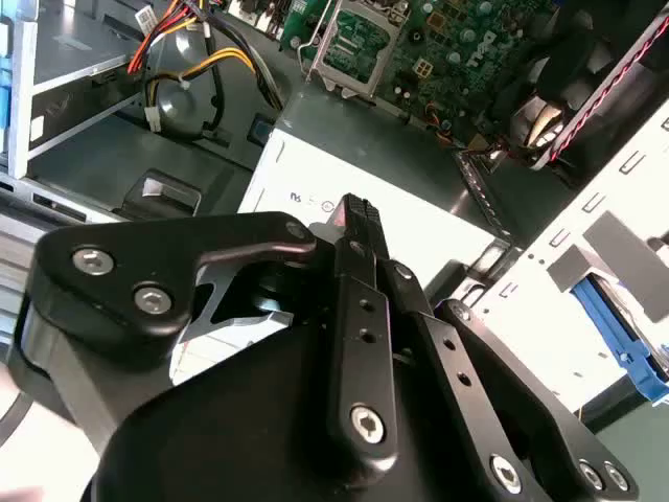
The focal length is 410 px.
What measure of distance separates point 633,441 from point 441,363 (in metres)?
2.242

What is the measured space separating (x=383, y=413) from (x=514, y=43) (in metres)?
0.305

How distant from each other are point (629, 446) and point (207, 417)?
2300 millimetres

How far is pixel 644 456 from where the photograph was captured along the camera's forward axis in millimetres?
1699

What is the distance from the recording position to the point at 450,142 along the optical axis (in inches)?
12.86

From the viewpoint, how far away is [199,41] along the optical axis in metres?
0.308

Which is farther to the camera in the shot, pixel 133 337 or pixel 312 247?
pixel 312 247

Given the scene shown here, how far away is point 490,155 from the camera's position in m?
0.311

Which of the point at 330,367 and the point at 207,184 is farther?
the point at 207,184

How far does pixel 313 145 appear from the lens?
0.197 metres

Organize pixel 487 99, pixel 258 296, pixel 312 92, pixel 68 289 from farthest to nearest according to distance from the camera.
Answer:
1. pixel 487 99
2. pixel 312 92
3. pixel 258 296
4. pixel 68 289

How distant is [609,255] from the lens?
33.1 cm

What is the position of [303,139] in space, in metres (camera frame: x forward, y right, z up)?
(0.197, -0.014, 0.052)

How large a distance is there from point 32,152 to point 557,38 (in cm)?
29.4

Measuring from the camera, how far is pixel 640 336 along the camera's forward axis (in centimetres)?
31.0

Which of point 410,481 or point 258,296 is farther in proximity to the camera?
point 258,296

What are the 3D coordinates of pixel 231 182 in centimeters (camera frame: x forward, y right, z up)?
(33.7, -8.3, 5.4)

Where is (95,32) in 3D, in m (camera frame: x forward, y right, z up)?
(0.277, -0.161, 0.146)

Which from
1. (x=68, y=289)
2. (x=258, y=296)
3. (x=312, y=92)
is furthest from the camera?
(x=312, y=92)

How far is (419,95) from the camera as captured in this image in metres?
0.308

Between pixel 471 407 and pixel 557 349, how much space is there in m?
0.484

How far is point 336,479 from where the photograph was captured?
0.200 feet
